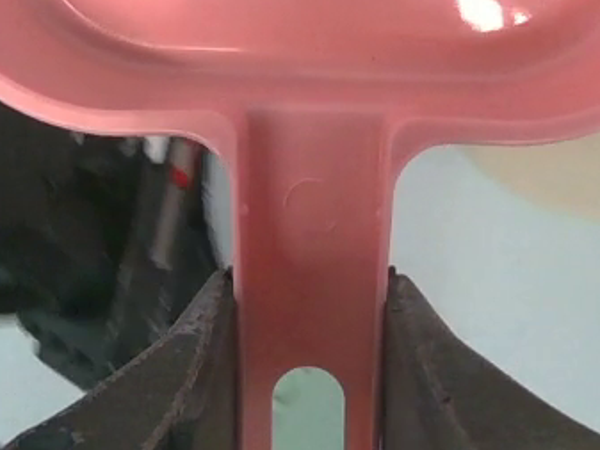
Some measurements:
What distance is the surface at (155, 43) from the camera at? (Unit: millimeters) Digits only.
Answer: 140
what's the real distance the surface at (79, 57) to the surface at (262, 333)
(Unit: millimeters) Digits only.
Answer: 57
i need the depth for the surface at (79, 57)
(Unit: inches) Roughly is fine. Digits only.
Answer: 5
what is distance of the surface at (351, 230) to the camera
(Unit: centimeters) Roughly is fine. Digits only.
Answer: 12
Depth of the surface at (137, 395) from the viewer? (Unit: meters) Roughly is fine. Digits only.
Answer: 0.09
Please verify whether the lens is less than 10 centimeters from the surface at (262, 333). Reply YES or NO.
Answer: NO.
